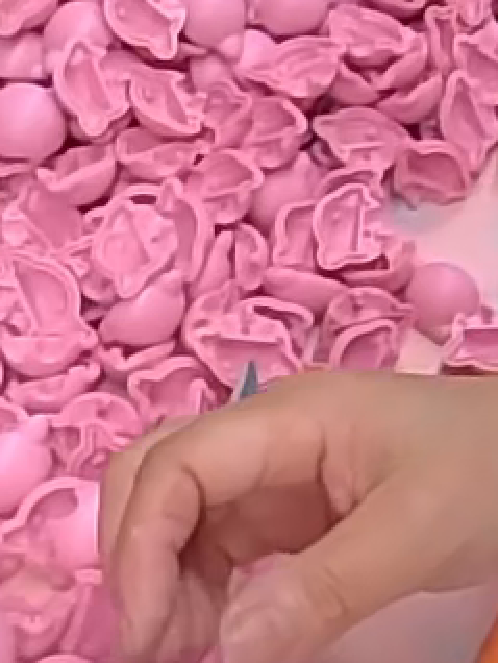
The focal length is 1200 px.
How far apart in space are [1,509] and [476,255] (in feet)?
0.63

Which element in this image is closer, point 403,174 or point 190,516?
point 190,516

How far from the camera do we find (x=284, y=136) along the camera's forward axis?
1.420 ft

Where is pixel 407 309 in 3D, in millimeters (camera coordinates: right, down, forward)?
(56, -8, 418)

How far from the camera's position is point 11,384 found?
1.346 ft

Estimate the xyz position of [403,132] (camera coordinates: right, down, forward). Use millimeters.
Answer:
(60, -78, 462)

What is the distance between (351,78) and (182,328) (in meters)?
0.12

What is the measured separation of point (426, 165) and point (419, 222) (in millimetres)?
24

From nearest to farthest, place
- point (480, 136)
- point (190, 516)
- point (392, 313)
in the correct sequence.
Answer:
point (190, 516)
point (392, 313)
point (480, 136)

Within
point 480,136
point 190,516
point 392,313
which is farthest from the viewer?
point 480,136

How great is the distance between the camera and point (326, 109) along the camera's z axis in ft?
1.52

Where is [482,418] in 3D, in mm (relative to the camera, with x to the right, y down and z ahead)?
(59, 22, 304)

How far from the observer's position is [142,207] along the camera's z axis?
412 millimetres

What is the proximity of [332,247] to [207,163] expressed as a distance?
0.06 meters

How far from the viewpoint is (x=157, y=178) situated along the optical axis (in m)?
0.43

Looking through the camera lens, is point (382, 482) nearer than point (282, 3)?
Yes

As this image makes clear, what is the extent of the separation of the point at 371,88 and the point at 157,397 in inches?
5.82

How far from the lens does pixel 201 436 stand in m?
0.29

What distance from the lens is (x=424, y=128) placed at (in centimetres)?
46.6

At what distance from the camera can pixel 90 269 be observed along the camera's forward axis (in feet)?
1.35

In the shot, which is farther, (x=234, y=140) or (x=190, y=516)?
(x=234, y=140)

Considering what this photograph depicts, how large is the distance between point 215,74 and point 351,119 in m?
0.06

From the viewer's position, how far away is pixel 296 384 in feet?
1.00
